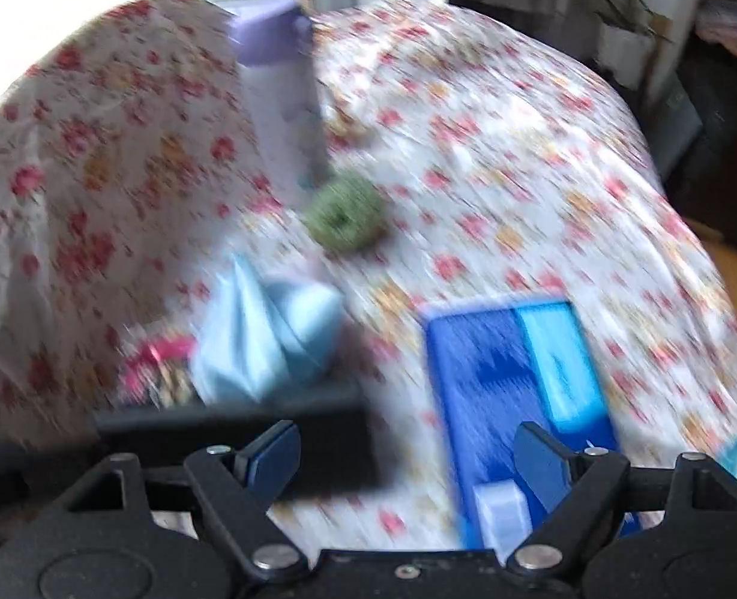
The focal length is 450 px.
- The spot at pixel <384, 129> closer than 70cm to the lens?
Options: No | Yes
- Yes
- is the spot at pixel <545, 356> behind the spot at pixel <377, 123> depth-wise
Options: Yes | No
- No
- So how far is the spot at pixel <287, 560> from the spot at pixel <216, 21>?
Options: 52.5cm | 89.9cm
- 52.5cm
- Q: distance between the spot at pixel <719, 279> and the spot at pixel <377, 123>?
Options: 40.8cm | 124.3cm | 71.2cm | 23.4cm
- 40.8cm
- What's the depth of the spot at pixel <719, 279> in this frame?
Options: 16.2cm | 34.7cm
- 34.7cm
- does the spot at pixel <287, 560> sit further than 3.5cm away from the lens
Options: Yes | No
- Yes
